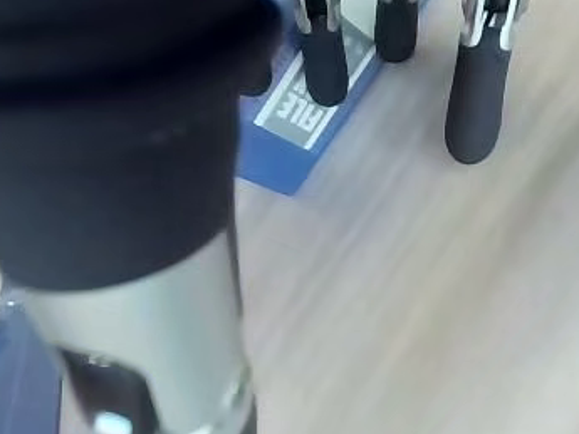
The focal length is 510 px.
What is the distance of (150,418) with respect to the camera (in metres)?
0.076

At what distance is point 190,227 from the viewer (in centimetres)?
6.5

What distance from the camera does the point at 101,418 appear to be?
77 millimetres

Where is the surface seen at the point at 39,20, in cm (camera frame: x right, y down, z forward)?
(-2.2, -1.8, 4.7)

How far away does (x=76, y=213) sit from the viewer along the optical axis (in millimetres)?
58

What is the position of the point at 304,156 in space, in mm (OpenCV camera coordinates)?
(6, -23, 192)

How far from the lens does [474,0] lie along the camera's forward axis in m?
0.114

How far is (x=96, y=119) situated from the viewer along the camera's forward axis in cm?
5.3

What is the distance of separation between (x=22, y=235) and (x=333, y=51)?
0.398ft

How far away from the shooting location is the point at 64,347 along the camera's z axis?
73 millimetres

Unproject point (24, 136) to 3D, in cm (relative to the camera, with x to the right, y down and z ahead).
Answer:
(-2.5, -0.8, 5.2)

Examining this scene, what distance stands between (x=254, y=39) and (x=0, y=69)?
2.4cm

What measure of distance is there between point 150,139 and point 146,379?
3.6 centimetres

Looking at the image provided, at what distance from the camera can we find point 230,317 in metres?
0.078

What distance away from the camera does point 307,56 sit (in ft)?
0.537

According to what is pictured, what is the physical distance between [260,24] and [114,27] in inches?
0.61
